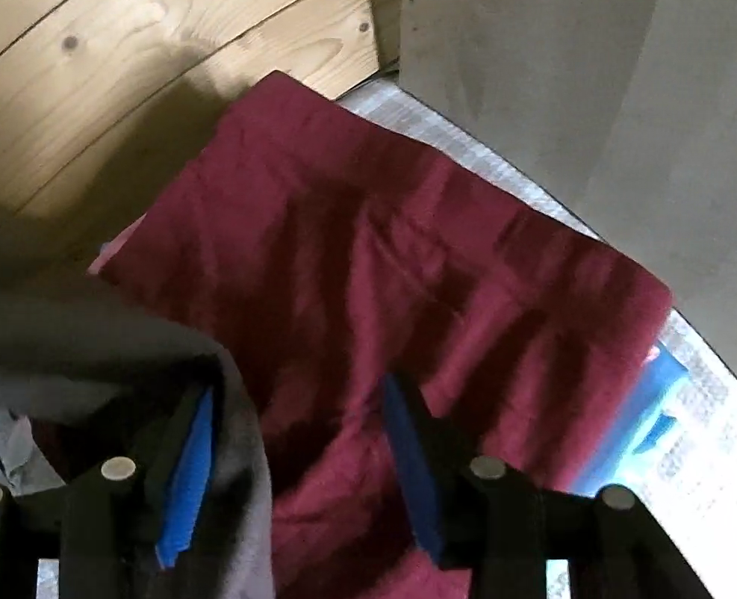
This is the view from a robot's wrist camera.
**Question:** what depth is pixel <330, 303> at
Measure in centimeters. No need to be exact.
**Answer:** 15cm.

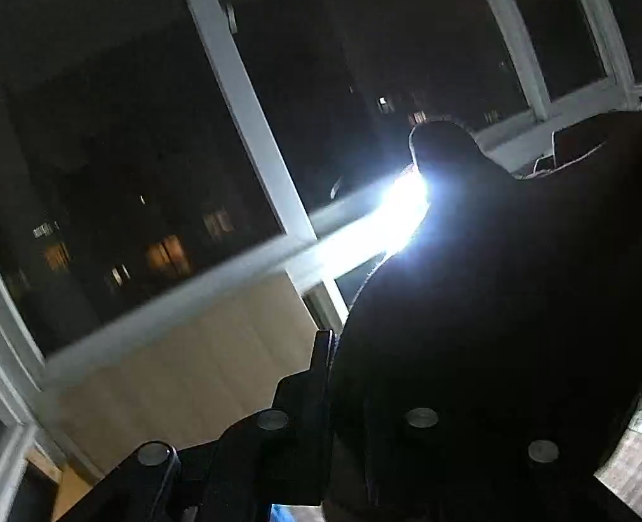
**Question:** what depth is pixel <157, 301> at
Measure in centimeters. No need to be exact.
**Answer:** 70cm.

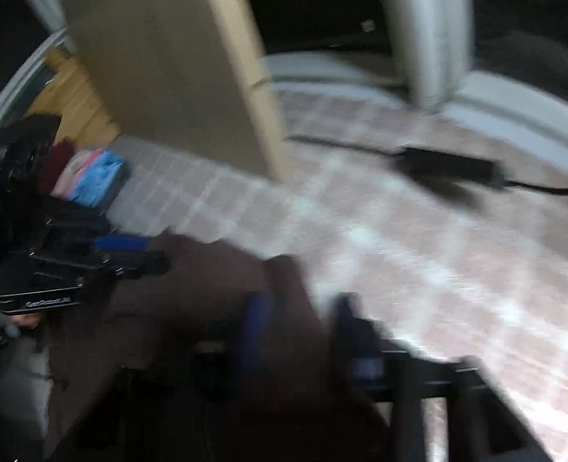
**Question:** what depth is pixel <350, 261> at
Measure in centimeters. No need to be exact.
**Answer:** 12cm.

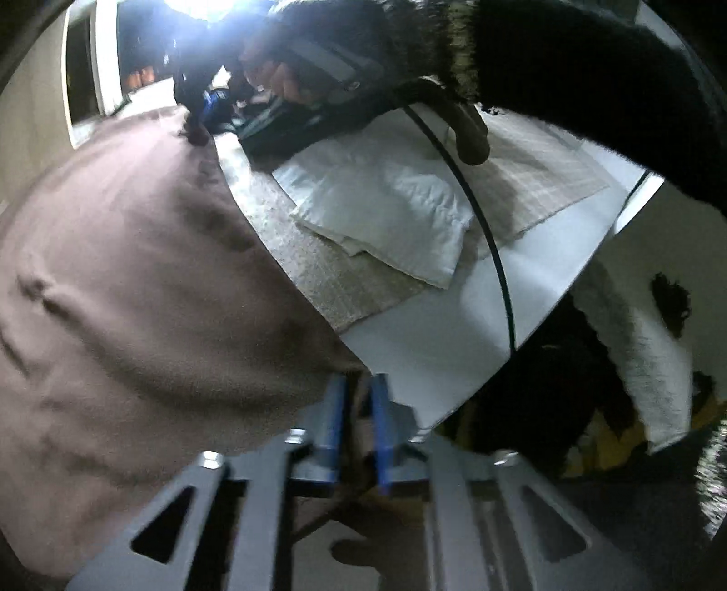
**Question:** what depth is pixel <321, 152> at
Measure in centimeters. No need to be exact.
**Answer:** 21cm.

